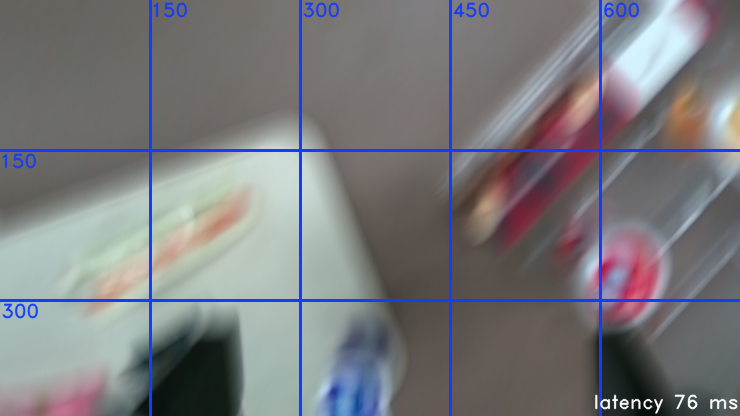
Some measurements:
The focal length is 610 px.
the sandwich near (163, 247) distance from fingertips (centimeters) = 39.5
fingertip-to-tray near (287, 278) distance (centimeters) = 42.8
